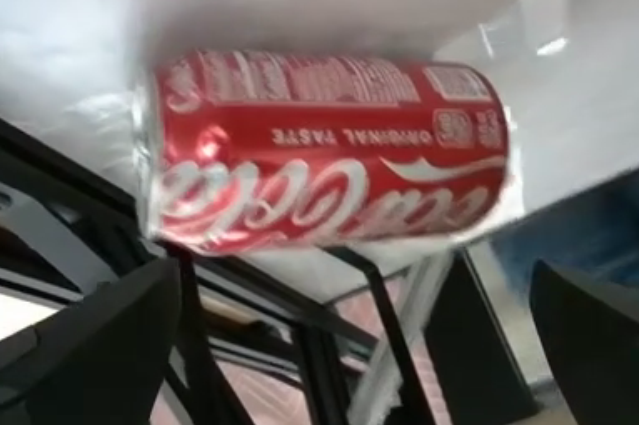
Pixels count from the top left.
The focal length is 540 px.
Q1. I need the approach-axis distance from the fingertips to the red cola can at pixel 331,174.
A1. 2.3 in forward.

